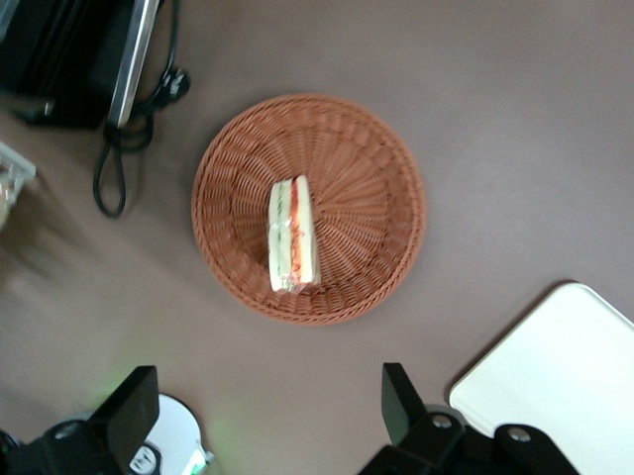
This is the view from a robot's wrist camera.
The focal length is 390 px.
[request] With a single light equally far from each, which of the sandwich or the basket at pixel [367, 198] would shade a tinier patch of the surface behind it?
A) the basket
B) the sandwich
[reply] B
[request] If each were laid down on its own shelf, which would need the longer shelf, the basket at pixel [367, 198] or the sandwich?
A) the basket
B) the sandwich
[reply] A
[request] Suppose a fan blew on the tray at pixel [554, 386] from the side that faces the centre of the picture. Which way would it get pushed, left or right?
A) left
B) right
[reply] B
